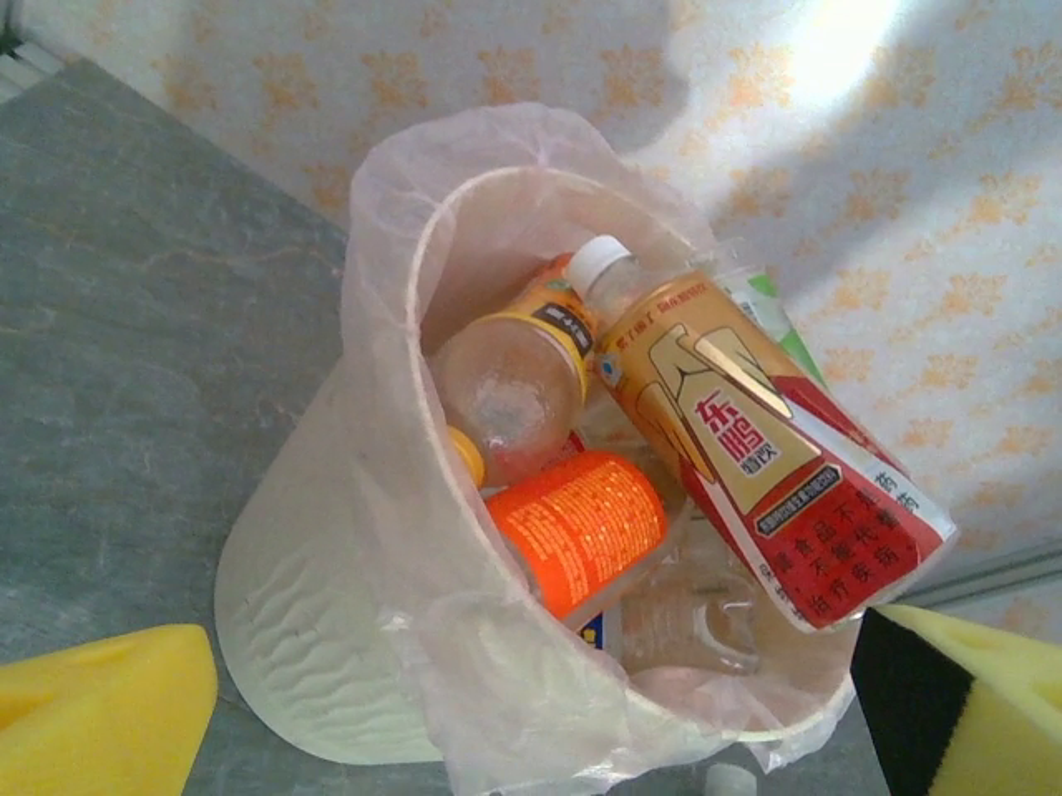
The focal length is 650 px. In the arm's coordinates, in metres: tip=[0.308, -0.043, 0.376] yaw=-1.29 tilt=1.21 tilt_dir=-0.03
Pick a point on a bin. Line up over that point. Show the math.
Bin: pixel (299, 614)
Going straight down, the gripper lands: below the picture
Gap right in the picture ≈ 0.037 m
Gap up in the picture ≈ 0.070 m
Picture right, in the arm's axes = (cos(yaw), sin(yaw)) = (cos(-1.29), sin(-1.29)) = (0.277, -0.961)
Picture up, in the arm's axes = (-sin(yaw), cos(yaw)) = (0.961, 0.277)
Move = gap right × picture right + gap up × picture up = 0.037 × (0.277, -0.961) + 0.070 × (0.961, 0.277) = (0.078, -0.016) m
Goal = tip + move = (0.308, -0.043) + (0.078, -0.016) = (0.386, -0.059) m
Length of the move = √(0.078² + (-0.016)²) = 0.080 m
Lined up before moving (within 0.02 m)? 0.080 ≥ 0.02, so no
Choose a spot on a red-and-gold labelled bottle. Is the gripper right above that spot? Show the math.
Red-and-gold labelled bottle: pixel (749, 446)
Going straight down, the gripper lands: below the picture
Gap right in the picture ≈ 0.128 m
Gap up in the picture ≈ 0.101 m
Picture right, in the arm's axes = (cos(yaw), sin(yaw)) = (cos(-1.29), sin(-1.29)) = (0.277, -0.961)
Picture up, in the arm's axes = (-sin(yaw), cos(yaw)) = (0.961, 0.277)
Move = gap right × picture right + gap up × picture up = 0.128 × (0.277, -0.961) + 0.101 × (0.961, 0.277) = (0.133, -0.095) m
Goal = tip + move = (0.308, -0.043) + (0.133, -0.095) = (0.441, -0.138) m
Length of the move = √(0.133² + (-0.095)²) = 0.163 m
Lined up (within 0.02 m)? 0.163 ≥ 0.02, so no
